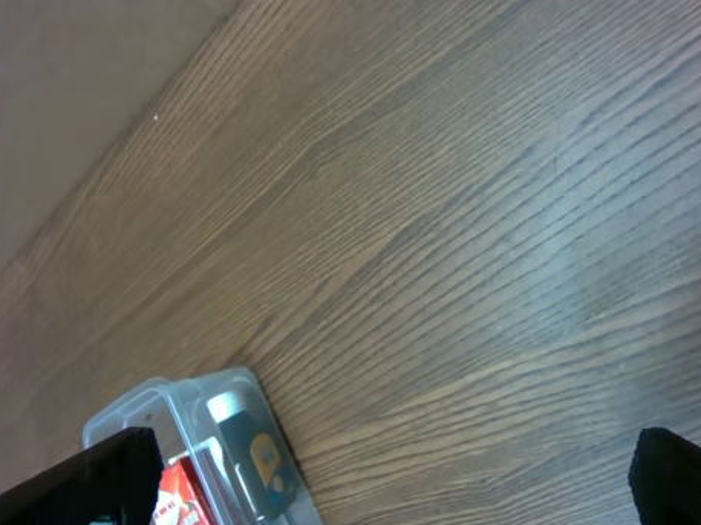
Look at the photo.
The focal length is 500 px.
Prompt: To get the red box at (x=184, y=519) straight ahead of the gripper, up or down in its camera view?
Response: down

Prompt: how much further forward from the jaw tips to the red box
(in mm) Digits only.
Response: 219

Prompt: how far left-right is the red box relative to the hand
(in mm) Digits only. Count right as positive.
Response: -174

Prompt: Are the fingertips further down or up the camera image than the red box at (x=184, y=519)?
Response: up

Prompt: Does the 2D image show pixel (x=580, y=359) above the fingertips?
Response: yes

